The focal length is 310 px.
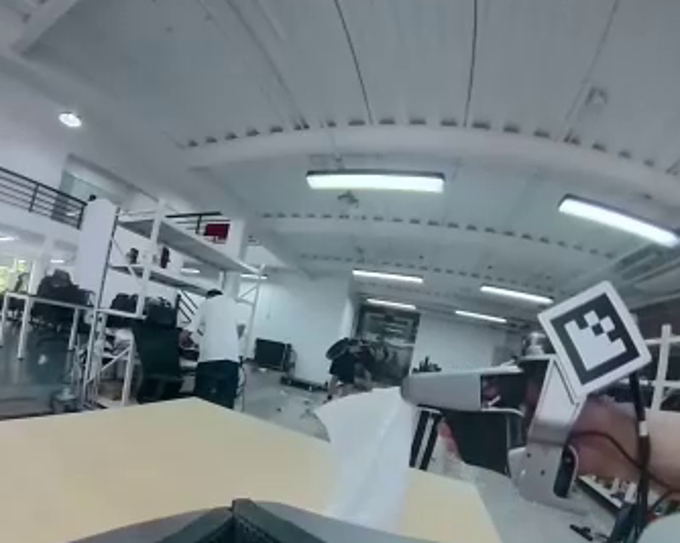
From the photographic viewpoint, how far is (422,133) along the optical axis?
247.6 cm

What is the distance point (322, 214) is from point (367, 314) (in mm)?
2034

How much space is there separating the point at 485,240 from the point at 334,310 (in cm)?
238.5

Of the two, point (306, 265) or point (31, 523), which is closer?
point (31, 523)

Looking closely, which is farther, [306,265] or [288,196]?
[306,265]

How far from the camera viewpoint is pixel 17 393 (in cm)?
120.9

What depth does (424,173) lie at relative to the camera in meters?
2.58

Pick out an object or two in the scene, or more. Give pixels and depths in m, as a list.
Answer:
- tissue [371,458]: 0.256 m

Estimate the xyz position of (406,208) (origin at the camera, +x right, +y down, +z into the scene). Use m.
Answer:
(0.785, -0.747, 3.921)

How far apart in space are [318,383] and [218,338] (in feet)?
10.01

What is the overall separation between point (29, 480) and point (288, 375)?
16.153 feet

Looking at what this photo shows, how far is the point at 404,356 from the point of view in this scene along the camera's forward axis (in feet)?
17.77

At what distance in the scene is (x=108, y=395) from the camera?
1892mm

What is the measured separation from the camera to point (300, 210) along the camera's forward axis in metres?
4.34

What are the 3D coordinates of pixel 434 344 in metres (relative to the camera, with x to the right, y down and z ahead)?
(1.734, 1.240, 5.661)

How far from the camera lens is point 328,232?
15.114ft

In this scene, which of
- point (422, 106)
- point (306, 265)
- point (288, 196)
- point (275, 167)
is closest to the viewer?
point (422, 106)

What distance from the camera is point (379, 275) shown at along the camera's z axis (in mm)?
5340
